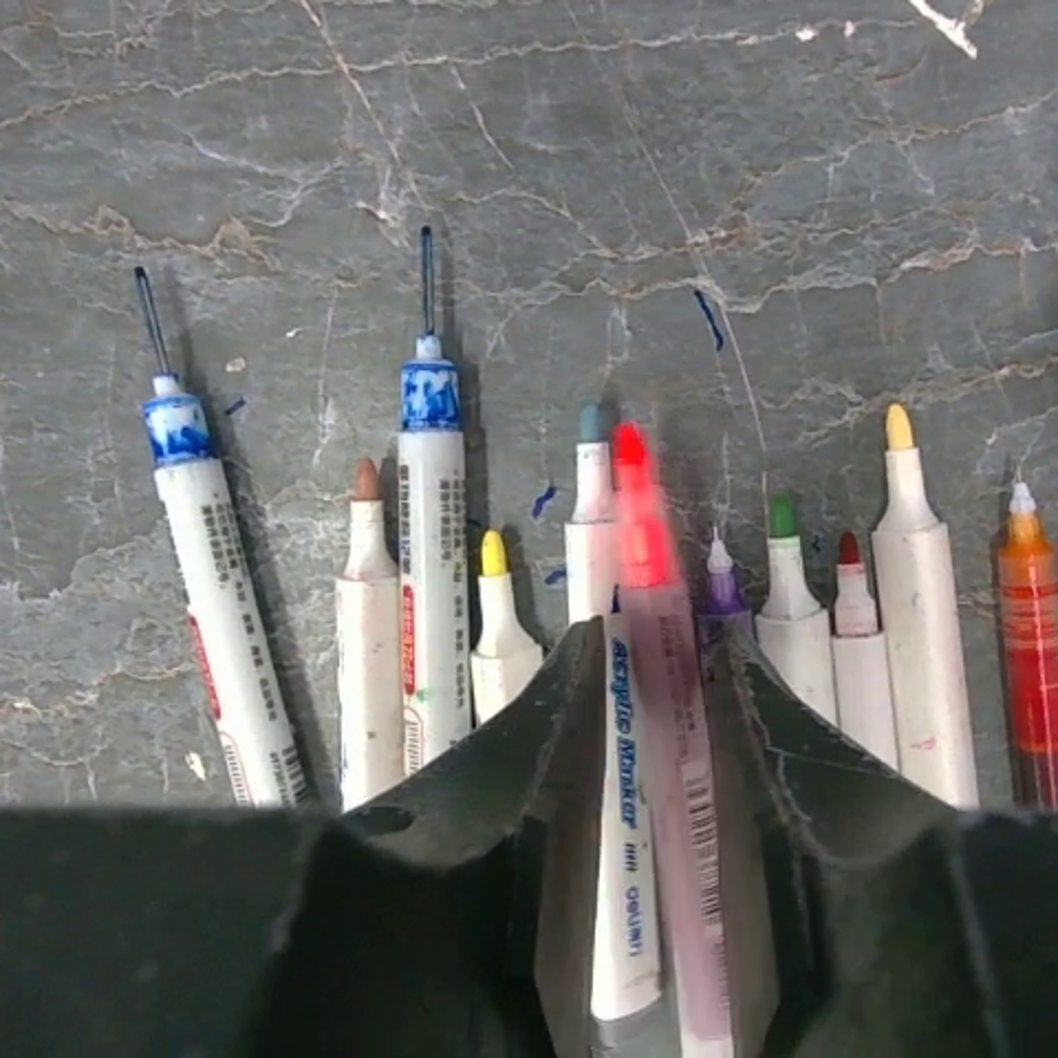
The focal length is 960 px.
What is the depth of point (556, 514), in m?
0.168
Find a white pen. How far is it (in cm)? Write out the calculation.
Location: (911, 545)
Opposite edges: (882, 612), (954, 603)
Size in the image = √((954 - 882)² + (612 - 603)²) = 73 px
Actual size ≈ 1.2 cm
Depth = focal length · actual size / size in the image = 960 · 1.2 / 73 = 15.8 cm
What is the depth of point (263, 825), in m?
0.034
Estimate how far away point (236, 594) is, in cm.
16.6
